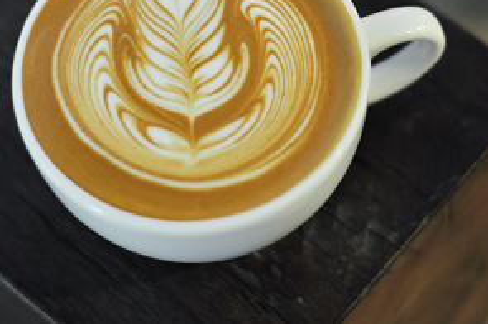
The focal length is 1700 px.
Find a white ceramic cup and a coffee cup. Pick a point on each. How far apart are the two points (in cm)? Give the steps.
White ceramic cup: at (290, 200), depth ~ 51.2 cm
Coffee cup: at (204, 85), depth ~ 53.6 cm
Difference across the image ~ 4.3 cm
Depth difference = 53.6 - 51.2 = 2.4 cm
Total distance = sqrt(difference across the image**2 + depth difference**2) = sqrt(4.3**2 + 2.4**2) = 4.9 cm
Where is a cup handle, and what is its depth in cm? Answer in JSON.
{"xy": [406, 57], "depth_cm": 57.2}
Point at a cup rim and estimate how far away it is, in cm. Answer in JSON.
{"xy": [214, 222], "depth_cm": 50.9}
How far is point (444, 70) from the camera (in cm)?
59.7
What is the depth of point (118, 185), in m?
0.516
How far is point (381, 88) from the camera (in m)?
0.568
